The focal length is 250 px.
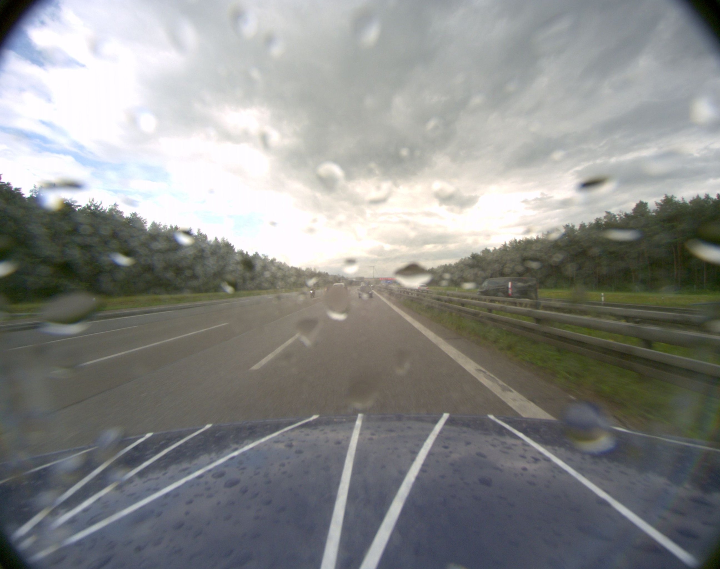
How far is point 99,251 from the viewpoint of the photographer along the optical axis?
3039 centimetres

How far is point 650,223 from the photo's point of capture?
3840 centimetres

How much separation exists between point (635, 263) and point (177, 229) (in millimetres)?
92257

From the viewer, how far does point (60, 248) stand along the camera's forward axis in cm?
2652

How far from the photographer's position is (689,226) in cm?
3636

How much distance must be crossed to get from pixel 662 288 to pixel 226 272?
82905 mm

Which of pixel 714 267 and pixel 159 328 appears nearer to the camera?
pixel 159 328

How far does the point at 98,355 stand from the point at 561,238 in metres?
72.1

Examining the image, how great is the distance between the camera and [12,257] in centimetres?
2335

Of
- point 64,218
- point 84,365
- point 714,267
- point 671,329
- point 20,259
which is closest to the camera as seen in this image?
point 671,329

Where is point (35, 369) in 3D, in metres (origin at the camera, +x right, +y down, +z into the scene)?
(-6.98, 1.75, 5.42)

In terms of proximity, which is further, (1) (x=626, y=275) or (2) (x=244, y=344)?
(1) (x=626, y=275)

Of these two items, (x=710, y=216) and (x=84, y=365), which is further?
(x=710, y=216)

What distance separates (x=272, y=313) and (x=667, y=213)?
61656 millimetres

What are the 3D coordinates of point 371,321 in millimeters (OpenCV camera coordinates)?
(427, 1402, 10520)

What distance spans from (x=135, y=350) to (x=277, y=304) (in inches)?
626

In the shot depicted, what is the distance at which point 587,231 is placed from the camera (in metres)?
54.4

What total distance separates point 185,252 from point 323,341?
202 feet

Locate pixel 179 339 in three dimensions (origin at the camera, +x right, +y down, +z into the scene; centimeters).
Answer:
(-591, 169, 821)

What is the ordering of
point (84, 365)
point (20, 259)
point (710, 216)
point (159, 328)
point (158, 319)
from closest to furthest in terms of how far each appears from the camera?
point (84, 365)
point (159, 328)
point (158, 319)
point (20, 259)
point (710, 216)

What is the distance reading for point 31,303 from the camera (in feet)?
77.7

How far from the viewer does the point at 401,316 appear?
11991mm

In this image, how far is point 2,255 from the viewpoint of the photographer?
2241cm
